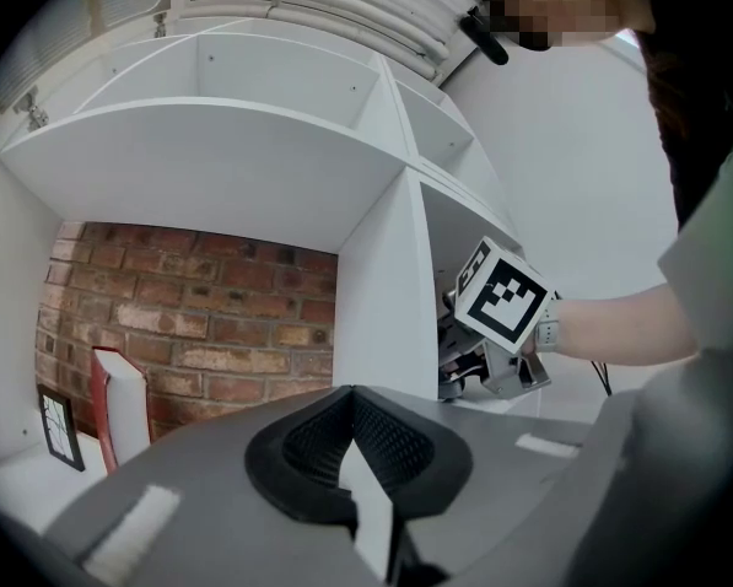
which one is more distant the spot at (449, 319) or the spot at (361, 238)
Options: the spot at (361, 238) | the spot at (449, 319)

the spot at (361, 238)

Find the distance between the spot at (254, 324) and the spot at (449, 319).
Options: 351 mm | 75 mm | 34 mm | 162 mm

351 mm

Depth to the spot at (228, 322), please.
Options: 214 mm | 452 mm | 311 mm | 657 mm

311 mm

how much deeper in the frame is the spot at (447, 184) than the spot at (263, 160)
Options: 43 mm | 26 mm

43 mm

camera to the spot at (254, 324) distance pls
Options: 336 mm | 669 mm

336 mm

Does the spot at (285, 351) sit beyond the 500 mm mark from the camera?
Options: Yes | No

No

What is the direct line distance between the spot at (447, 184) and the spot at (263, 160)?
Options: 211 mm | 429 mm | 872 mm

211 mm

